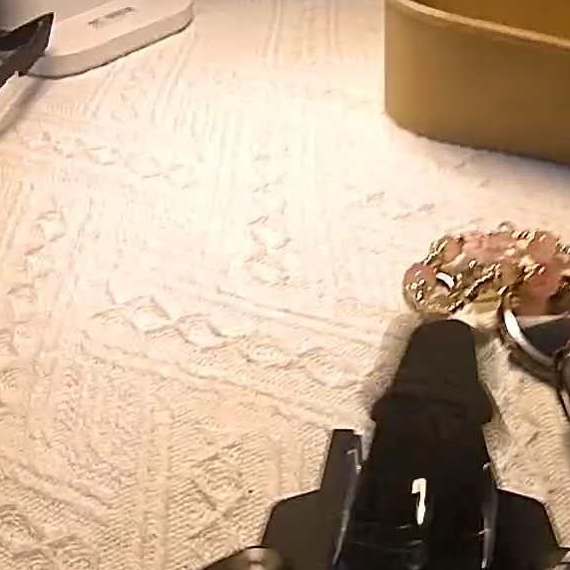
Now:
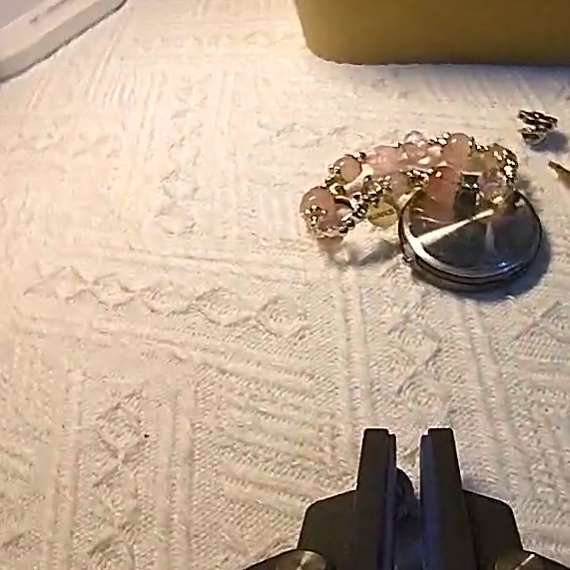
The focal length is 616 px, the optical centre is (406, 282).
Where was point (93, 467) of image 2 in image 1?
[187, 518]
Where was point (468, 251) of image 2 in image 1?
[555, 343]
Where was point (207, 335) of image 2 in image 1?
[311, 394]
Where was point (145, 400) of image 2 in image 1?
[246, 454]
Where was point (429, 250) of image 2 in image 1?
[528, 340]
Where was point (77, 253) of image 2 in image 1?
[156, 284]
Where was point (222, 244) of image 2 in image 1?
[319, 302]
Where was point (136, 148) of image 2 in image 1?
[216, 184]
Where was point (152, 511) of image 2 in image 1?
out of view
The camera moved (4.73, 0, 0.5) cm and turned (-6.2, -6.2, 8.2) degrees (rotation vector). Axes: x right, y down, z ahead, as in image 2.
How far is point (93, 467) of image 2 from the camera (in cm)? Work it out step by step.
In image 1: (187, 518)
Lens distortion: too large to triangulate
Estimated depth ≈ 13.0 cm
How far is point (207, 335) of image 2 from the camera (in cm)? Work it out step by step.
In image 1: (311, 394)
Lens distortion: too large to triangulate
Estimated depth ≈ 15.3 cm
